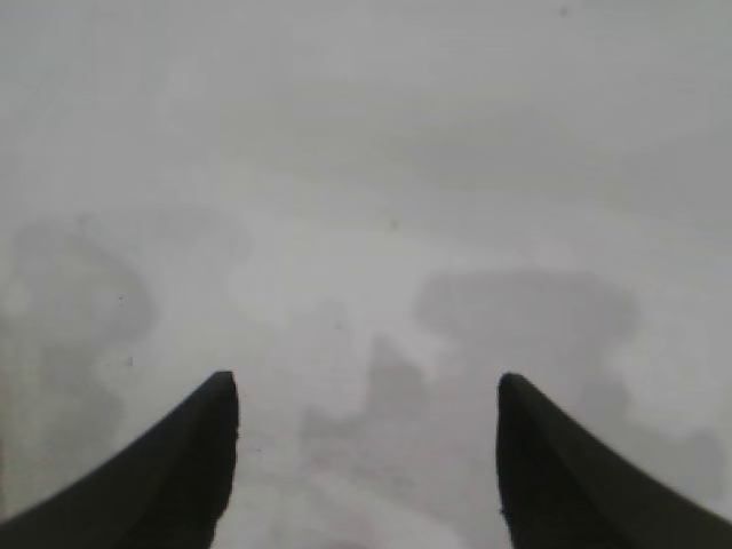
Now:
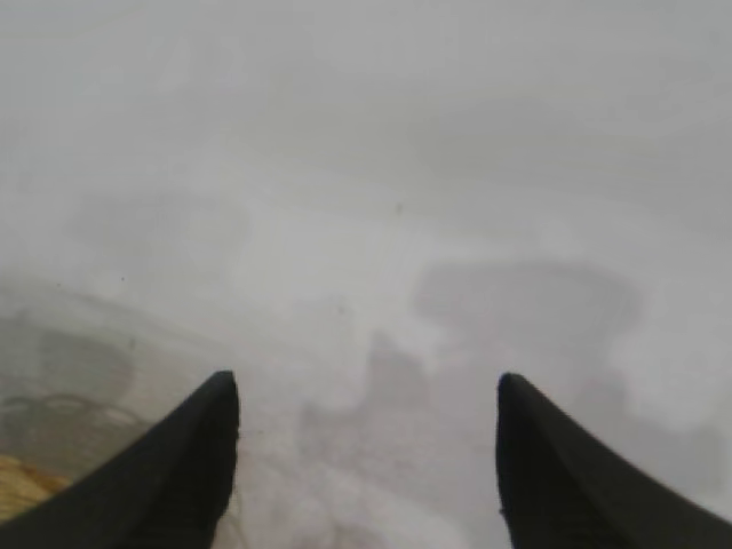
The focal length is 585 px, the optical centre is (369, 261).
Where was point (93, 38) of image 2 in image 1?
[92, 56]
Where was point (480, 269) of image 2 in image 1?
[475, 278]
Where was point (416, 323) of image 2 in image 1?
[413, 332]
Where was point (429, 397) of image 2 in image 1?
[426, 405]
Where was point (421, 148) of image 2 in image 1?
[416, 160]
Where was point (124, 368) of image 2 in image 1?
[123, 381]
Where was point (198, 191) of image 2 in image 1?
[196, 205]
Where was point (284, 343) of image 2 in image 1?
[282, 354]
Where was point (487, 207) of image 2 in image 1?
[481, 218]
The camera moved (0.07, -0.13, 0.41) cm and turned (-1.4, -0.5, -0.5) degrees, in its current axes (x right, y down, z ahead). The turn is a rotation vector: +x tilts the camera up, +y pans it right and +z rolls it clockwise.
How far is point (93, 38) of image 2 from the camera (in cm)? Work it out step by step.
Match in image 1: (92, 56)
Lens distortion: small
Without the rotation = (92, 56) rotated by (1.4, 0.5, 0.5) degrees = (98, 38)
Shift in x = 98 - 93 = 5 px, too small to triangulate
Depth by eye: about 30.8 cm
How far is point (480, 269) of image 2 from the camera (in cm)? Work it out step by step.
Match in image 1: (475, 278)
Lens distortion: small
Without the rotation = (475, 278) rotated by (1.4, 0.5, 0.5) degrees = (480, 265)
Shift in y = 265 - 269 = -4 px, too small to triangulate
Depth by eye: about 23.5 cm
